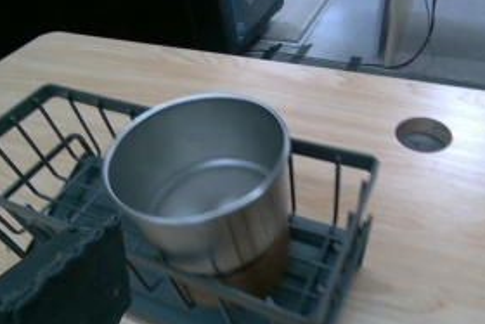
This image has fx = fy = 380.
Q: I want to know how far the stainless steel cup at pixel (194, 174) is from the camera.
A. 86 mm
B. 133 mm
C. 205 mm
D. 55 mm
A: C. 205 mm
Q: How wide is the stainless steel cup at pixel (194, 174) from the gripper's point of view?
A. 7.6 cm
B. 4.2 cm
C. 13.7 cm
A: A. 7.6 cm
